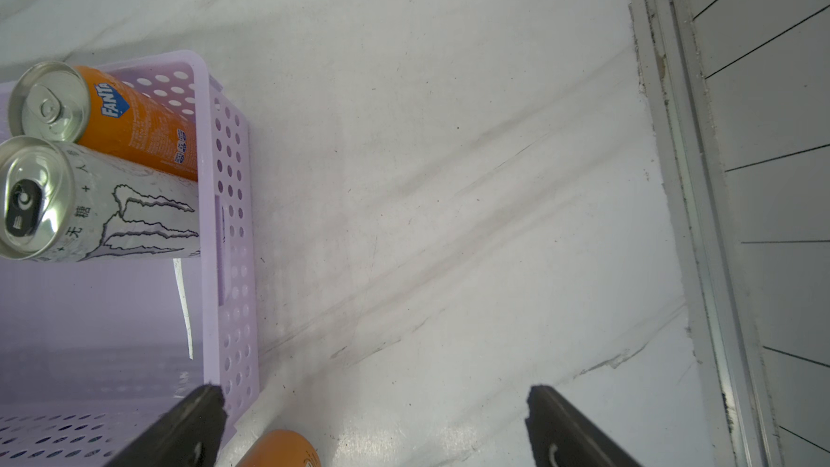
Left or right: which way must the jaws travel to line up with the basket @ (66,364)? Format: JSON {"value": "left"}
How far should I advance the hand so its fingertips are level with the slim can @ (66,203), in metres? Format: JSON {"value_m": 0.069}
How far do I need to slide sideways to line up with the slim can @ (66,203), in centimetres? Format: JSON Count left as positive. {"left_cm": 14.3}
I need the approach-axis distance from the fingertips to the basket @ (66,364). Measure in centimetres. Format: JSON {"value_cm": 14.4}
